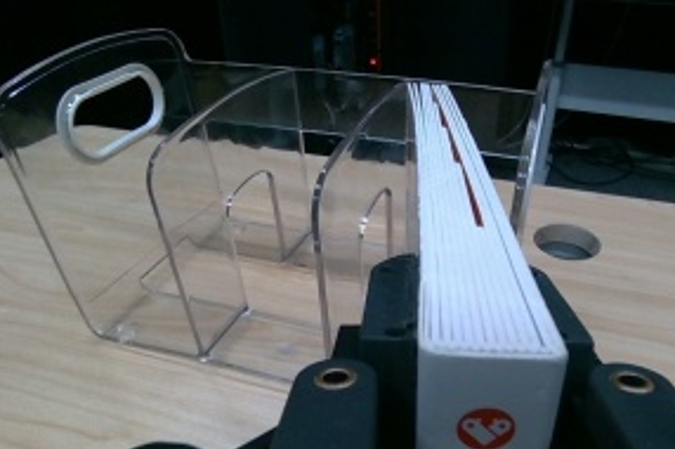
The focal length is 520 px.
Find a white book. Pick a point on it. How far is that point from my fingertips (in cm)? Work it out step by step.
Where the fingertips would meet: pixel (452, 313), depth ~ 11.2 cm
White book: pixel (492, 358), depth ~ 6.7 cm
Ahead = object depth - fingertip depth = 6.7 - 11.2 = -4.5 cm
Right of the fingertips ~ 0.2 cm
Down from the fingertips ~ 0.3 cm
Distance = sqrt(ahead**2 + right**2 + down**2) = sqrt((-4.5)**2 + 0.2**2 + 0.3**2) = 4.5 cm
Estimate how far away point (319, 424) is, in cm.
6.4
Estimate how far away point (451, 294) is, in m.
0.08
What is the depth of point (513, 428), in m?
0.07
